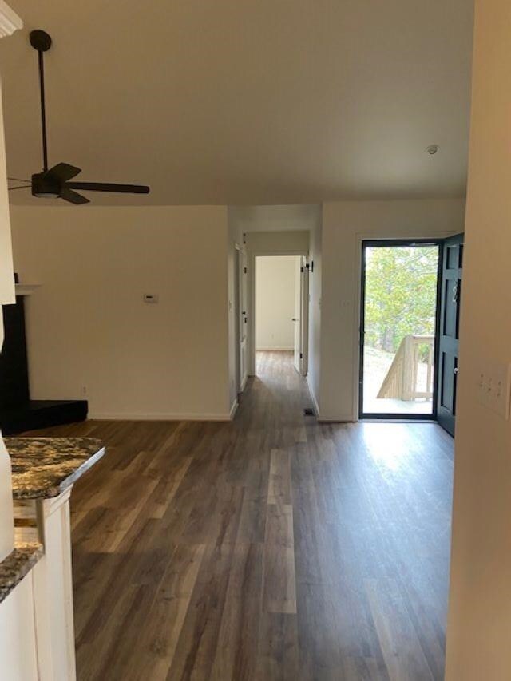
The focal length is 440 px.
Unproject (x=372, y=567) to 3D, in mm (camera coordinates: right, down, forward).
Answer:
(613, 1188, 2279)

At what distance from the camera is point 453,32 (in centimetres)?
260

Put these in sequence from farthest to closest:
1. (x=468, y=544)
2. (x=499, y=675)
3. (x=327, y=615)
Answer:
(x=327, y=615) → (x=468, y=544) → (x=499, y=675)

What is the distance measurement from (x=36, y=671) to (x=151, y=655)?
0.86m

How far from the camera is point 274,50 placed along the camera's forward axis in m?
2.79

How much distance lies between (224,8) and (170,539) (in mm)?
3108

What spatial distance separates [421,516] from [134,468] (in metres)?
2.21

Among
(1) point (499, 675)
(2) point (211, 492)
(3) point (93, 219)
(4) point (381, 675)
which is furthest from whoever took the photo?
(3) point (93, 219)

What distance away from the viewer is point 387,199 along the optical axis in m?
4.50

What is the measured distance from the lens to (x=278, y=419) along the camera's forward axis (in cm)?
491

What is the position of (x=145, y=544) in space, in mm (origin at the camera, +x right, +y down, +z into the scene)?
(-625, 1163, 2475)

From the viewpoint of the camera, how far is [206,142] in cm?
366

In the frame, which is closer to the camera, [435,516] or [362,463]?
[435,516]

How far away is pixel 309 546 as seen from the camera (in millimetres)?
2459

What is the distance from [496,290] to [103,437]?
13.3 ft

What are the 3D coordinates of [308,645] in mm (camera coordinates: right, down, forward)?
(217, 1248, 1780)

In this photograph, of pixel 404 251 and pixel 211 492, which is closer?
pixel 211 492

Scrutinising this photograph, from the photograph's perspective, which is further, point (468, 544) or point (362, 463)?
point (362, 463)

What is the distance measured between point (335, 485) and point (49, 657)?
2.47 m

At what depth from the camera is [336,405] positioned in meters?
4.78

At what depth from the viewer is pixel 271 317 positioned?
10.3m

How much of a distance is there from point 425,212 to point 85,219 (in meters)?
3.60

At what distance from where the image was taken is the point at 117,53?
2869 mm
